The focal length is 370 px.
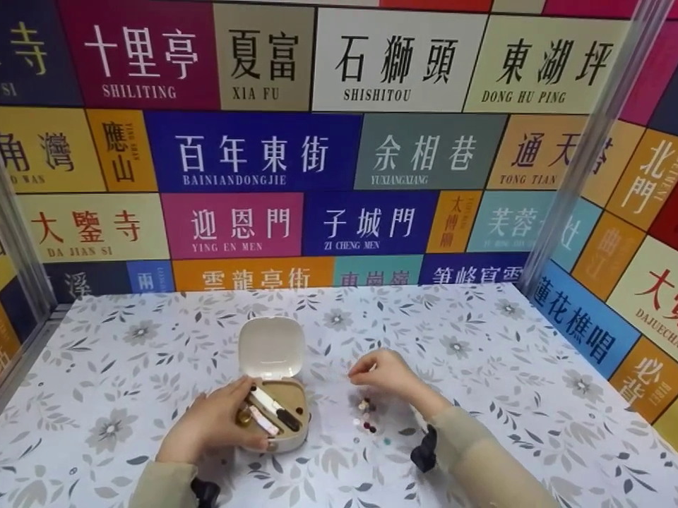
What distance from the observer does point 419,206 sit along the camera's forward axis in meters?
0.886

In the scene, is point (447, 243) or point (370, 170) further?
point (447, 243)

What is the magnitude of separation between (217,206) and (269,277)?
217 millimetres

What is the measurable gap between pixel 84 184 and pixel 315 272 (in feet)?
1.758

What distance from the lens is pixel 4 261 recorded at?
69.9 centimetres

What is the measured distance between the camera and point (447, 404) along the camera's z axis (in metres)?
0.537

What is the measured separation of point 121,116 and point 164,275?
1.178 ft

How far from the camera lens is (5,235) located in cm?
69.3

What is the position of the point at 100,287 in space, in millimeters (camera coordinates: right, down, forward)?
(-562, 79, 823)

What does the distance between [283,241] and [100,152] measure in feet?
1.352

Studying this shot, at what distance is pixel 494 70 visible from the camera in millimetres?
746

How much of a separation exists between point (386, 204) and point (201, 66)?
0.470 m

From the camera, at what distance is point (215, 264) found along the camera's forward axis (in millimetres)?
858

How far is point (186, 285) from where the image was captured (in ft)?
2.839

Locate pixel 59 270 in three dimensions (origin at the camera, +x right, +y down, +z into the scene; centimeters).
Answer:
(-62.9, 3.7, 77.5)

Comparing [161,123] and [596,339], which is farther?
[596,339]

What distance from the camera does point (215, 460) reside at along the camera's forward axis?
0.534 metres

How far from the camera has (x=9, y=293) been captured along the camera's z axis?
704 millimetres

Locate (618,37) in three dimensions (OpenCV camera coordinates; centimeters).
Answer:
(51.7, -40.4, 76.3)

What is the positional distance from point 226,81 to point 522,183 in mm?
678

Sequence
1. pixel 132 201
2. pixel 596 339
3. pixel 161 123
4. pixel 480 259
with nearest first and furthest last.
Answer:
1. pixel 161 123
2. pixel 132 201
3. pixel 596 339
4. pixel 480 259

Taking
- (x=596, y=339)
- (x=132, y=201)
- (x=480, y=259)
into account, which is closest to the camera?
(x=132, y=201)
